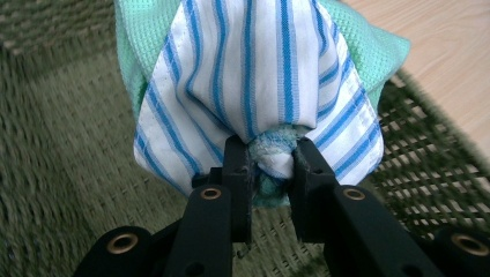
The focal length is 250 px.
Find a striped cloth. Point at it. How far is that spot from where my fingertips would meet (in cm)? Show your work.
Where the fingertips would meet: pixel (266, 155), depth ≈ 11.4 cm
Striped cloth: pixel (254, 75), depth ≈ 8.6 cm
Ahead = object depth - fingertip depth = 8.6 - 11.4 = -2.8 cm
Right of the fingertips ≈ -0.6 cm
Down from the fingertips ≈ -2.9 cm
Straight-line distance = √(ahead² + right² + down²) = √((-2.8)² + (-0.6)² + (-2.9)²) = 4.1 cm
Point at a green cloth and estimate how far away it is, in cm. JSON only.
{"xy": [378, 49], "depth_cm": 11.3}
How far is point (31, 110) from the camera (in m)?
0.242
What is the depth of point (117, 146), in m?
0.250
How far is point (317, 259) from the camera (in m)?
0.228
